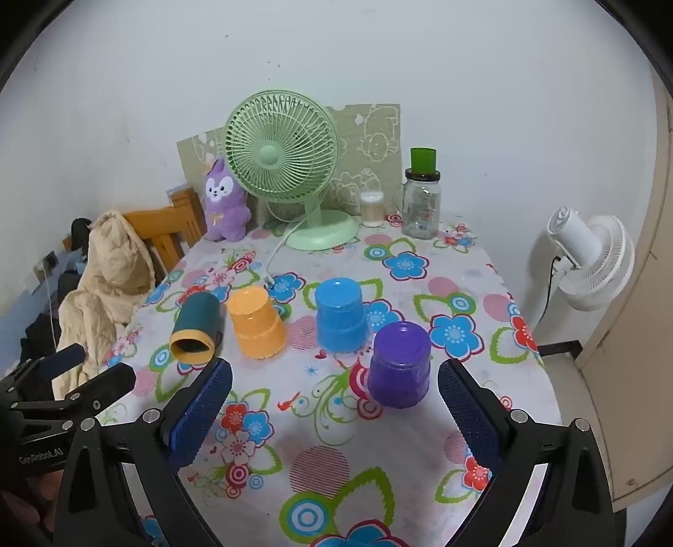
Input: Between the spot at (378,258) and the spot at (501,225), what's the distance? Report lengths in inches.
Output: 17.2 in.
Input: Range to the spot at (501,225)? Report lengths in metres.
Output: 0.618 m.
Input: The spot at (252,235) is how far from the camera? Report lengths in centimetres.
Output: 62.9 cm.
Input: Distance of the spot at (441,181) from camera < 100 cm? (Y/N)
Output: Y.
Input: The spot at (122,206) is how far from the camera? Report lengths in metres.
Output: 0.678 m.
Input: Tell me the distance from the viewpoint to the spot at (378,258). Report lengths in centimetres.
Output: 48.2 cm.
